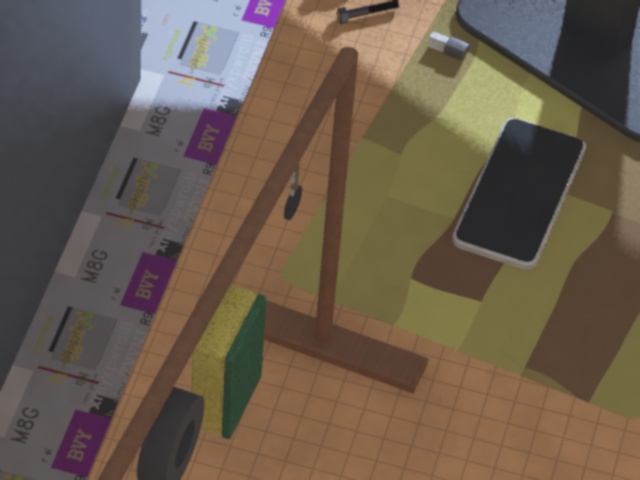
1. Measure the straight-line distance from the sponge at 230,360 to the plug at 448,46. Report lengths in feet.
2.1 feet
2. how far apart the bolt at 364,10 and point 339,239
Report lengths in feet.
1.2 feet
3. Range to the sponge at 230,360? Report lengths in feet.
5.8 feet
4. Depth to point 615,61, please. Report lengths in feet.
7.7 feet
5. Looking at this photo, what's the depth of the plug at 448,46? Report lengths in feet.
7.7 feet
